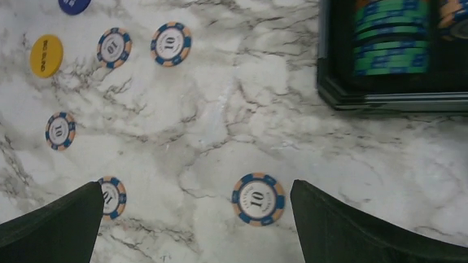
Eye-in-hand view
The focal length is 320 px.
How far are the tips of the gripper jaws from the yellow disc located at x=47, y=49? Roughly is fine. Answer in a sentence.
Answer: The yellow disc located at x=47, y=49 lies roughly 11 inches from the fingertips.
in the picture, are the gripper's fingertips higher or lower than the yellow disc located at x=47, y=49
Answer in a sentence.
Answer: The gripper's fingertips are lower in the picture.
